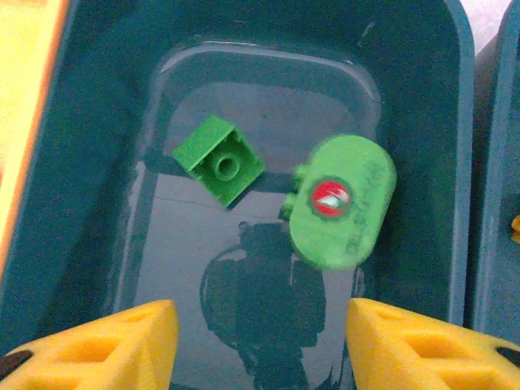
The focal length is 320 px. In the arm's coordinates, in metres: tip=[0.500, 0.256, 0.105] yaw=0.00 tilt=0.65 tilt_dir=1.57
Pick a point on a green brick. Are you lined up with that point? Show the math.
Green brick: pixel (218, 159)
Spot straight below the gripper: (260, 289)
Gap right in the image: about -0.020 m
Gap up in the image: about 0.065 m
Image right, in the arm's axes = (cos(yaw), sin(yaw)) = (cos(0.00), sin(0.00)) = (1.000, 0.000)
Image up, in the arm's axes = (-sin(yaw), cos(yaw)) = (0.000, 1.000)
Move = gap right * image right + gap up * image up = -0.020 * (1.000, 0.000) + 0.065 * (0.000, 1.000) = (-0.020, 0.065) m
Target = tip + move = (0.500, 0.256) + (-0.020, 0.065) = (0.480, 0.321) m
Distance to move = sqrt((-0.020)^2 + 0.065^2) = 0.068 m
Lined up (within 0.02 m)? 0.068 >= 0.02, so no
